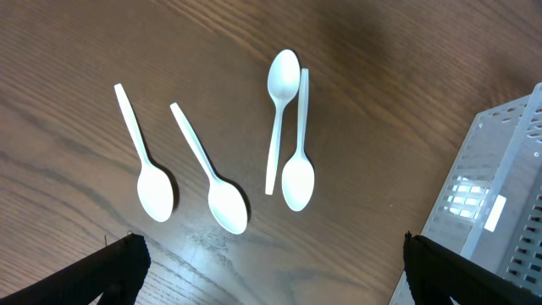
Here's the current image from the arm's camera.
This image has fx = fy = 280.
<question>Depth of the point at (386, 36) from the viewer (millimeters)? Reply in plain English.</question>
<answer>The point at (386, 36) has a depth from the camera of 342 mm.</answer>
<question>Measure how far the point at (309, 126) and the point at (201, 140) are from each other. In millimeters, please. Reply in plain English.</question>
<answer>The 3D distance between the point at (309, 126) and the point at (201, 140) comes to 129 mm.</answer>
<question>From the viewpoint of this shot, is the point at (191, 80) under 600 mm away? Write 1 for yes and 0 for no.</question>
<answer>1</answer>
<question>Estimate depth: the point at (309, 126). In millimeters, please. Reply in plain English.</question>
<answer>The point at (309, 126) sits 330 mm from the camera.</answer>
